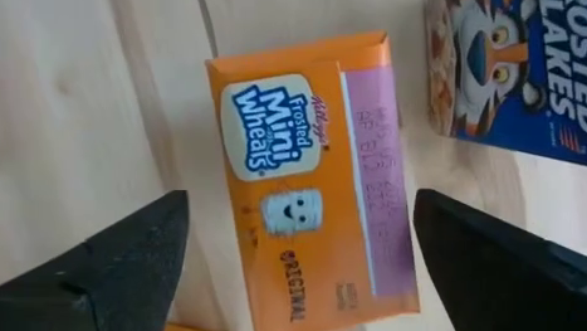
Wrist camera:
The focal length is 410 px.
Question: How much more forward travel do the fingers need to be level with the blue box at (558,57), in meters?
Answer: Measured along the approach axis, the fingertips are short of the blue box at (558,57) by 0.033 meters.

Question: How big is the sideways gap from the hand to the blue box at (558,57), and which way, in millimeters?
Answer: Seen from the wrist camera, the blue box at (558,57) is offset from the fingertips by 79 millimeters right.

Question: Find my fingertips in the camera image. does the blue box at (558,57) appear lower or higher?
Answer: The blue box at (558,57) is higher in the camera image.

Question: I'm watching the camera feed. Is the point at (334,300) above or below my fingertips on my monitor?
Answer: The point at (334,300) appears below the fingertips in the picture.

